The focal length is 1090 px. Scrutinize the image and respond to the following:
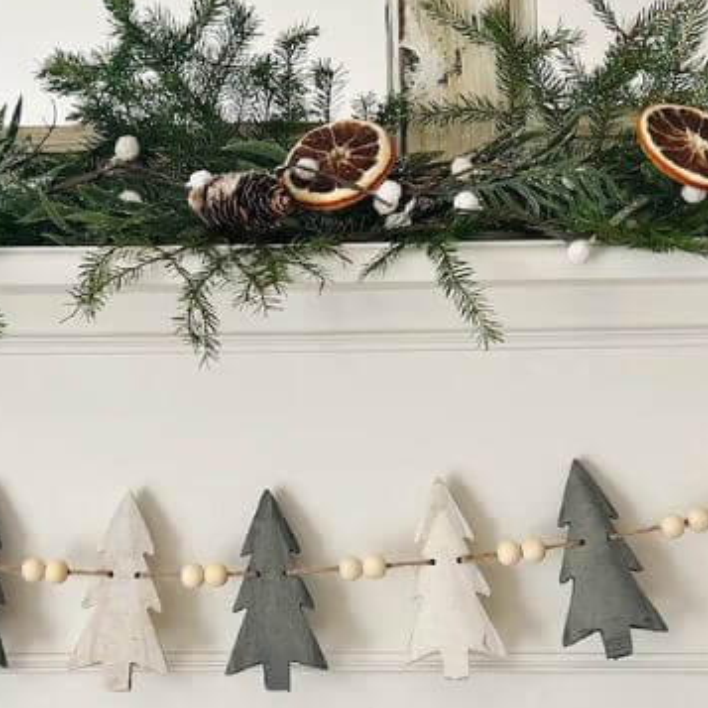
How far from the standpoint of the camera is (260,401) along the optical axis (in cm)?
80

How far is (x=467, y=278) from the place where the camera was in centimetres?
76

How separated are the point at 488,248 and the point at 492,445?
14 centimetres

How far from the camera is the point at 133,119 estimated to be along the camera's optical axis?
849mm

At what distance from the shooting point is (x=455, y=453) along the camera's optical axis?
809mm

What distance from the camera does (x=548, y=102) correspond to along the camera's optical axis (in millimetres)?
867

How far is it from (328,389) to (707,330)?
0.28 metres

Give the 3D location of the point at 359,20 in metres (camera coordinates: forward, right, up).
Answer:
(0.97, 0.00, 0.28)

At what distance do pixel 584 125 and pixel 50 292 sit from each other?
465 millimetres

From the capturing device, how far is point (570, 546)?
78 cm

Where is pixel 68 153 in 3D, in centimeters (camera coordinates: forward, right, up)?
(86, -22, 16)

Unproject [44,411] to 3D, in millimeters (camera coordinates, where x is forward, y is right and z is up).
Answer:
(789, -228, -42)

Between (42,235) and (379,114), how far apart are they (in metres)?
0.28

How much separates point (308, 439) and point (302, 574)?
0.10 m

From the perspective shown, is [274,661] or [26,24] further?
[26,24]

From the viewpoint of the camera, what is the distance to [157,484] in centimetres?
79

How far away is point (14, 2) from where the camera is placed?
0.97 metres

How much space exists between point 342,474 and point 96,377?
195 millimetres

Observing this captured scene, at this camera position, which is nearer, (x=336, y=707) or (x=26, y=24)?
(x=336, y=707)

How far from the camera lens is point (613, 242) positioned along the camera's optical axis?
0.78 meters

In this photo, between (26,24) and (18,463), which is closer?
(18,463)
